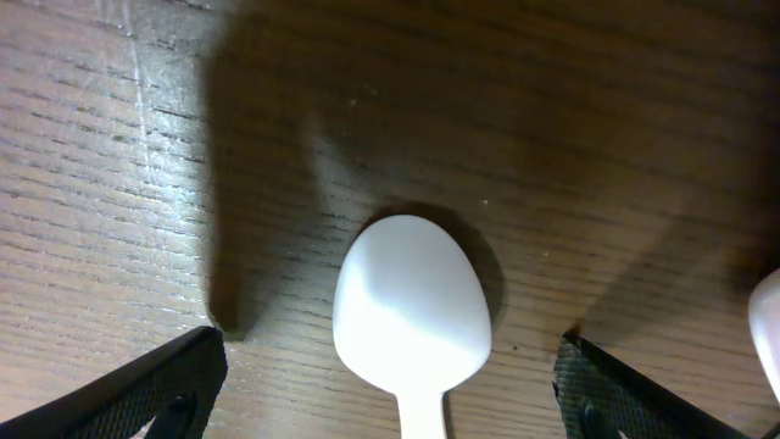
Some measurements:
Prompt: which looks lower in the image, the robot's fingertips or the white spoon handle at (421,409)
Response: The white spoon handle at (421,409)

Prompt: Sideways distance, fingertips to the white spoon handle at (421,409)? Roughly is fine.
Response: Right 1 centimetre

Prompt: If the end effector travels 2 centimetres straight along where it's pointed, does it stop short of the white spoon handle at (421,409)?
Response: No

